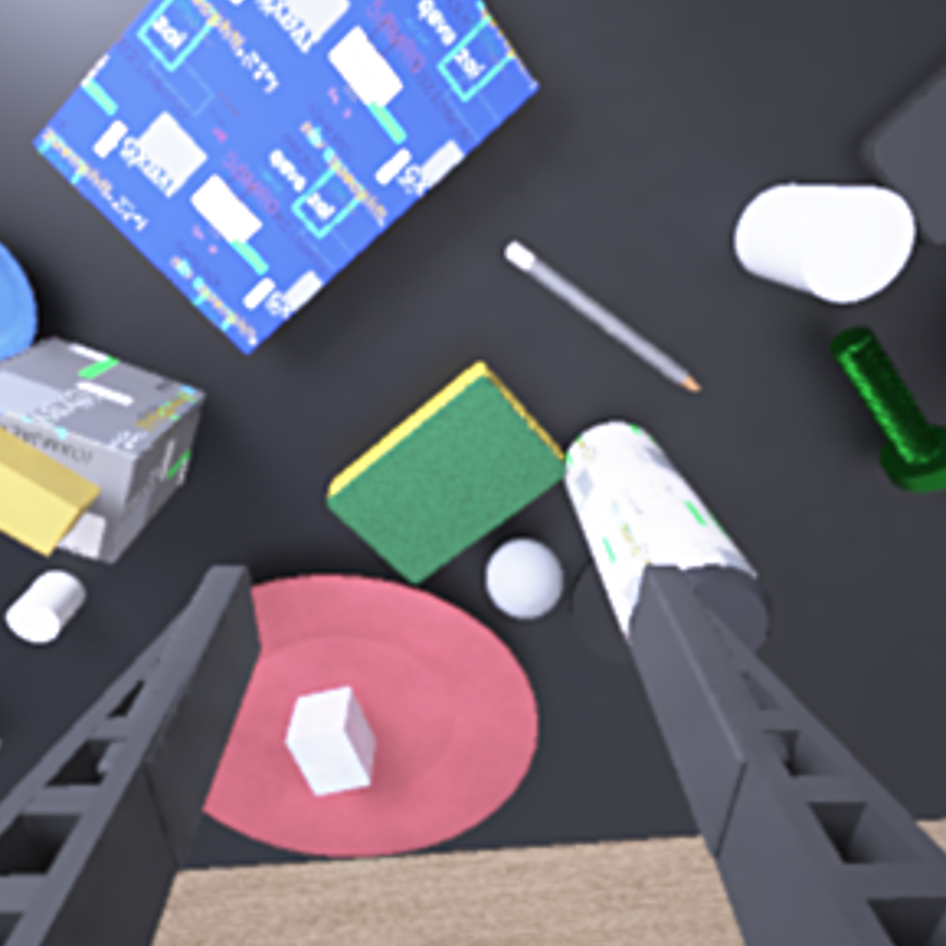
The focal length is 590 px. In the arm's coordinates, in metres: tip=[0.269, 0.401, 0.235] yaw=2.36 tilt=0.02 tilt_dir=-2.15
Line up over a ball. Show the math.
Ball: at (525, 577)
Spot straight below the gripper: (446, 329)
Gap right in the picture ≈ 0.043 m
Gap up in the picture ≈ -0.127 m
Picture right, in the arm's axes = (cos(yaw), sin(yaw)) = (cos(2.36), sin(2.36)) = (-0.710, 0.704)
Picture up, in the arm's axes = (-sin(yaw), cos(yaw)) = (-0.704, -0.710)
Move = gap right · picture right + gap up · picture up = 0.043 · (-0.710, 0.704) + (-0.127) · (-0.704, -0.710) = (0.059, 0.120) m
Target = tip + move = (0.269, 0.401) + (0.059, 0.120) = (0.328, 0.521) m
Distance to move = √(0.059² + 0.120²) = 0.134 m
Lined up before moving (within 0.02 m)? 0.134 ≥ 0.02, so no
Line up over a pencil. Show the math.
Pencil: at (600, 315)
Spot straight below the gripper: (446, 329)
Gap right in the picture ≈ 0.078 m
Gap up in the picture ≈ 0.008 m
Picture right, in the arm's axes = (cos(yaw), sin(yaw)) = (cos(2.36), sin(2.36)) = (-0.710, 0.704)
Picture up, in the arm's axes = (-sin(yaw), cos(yaw)) = (-0.704, -0.710)
Move = gap right · picture right + gap up · picture up = 0.078 · (-0.710, 0.704) + 0.008 · (-0.704, -0.710) = (-0.061, 0.049) m
Target = tip + move = (0.269, 0.401) + (-0.061, 0.049) = (0.208, 0.450) m
Distance to move = √((-0.061)² + 0.049²) = 0.078 m
Lined up before moving (within 0.02 m)? 0.078 ≥ 0.02, so no
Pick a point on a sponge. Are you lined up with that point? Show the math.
Sponge: at (446, 476)
Spot straight below the gripper: (446, 329)
Gap right in the picture ≈ 0.000 m
Gap up in the picture ≈ -0.073 m
Picture right, in the arm's axes = (cos(yaw), sin(yaw)) = (cos(2.36), sin(2.36)) = (-0.710, 0.704)
Picture up, in the arm's axes = (-sin(yaw), cos(yaw)) = (-0.704, -0.710)
Move = gap right · picture right + gap up · picture up = 0.000 · (-0.710, 0.704) + (-0.073) · (-0.704, -0.710) = (0.051, 0.052) m
Target = tip + move = (0.269, 0.401) + (0.051, 0.052) = (0.320, 0.453) m
Distance to move = √(0.051² + 0.052²) = 0.073 m
Lined up (within 0.02 m)? 0.073 ≥ 0.02, so no
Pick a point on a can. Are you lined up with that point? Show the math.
Can: at (659, 528)
Spot straight below the gripper: (446, 329)
Gap right in the picture ≈ 0.084 m
Gap up in the picture ≈ -0.053 m
Picture right, in the arm's axes = (cos(yaw), sin(yaw)) = (cos(2.36), sin(2.36)) = (-0.710, 0.704)
Picture up, in the arm's axes = (-sin(yaw), cos(yaw)) = (-0.704, -0.710)
Move = gap right · picture right + gap up · picture up = 0.084 · (-0.710, 0.704) + (-0.053) · (-0.704, -0.710) = (-0.022, 0.097) m
Target = tip + move = (0.269, 0.401) + (-0.022, 0.097) = (0.247, 0.498) m
Distance to move = √((-0.022)² + 0.097²) = 0.099 m
Lined up (within 0.02 m)? 0.099 ≥ 0.02, so no
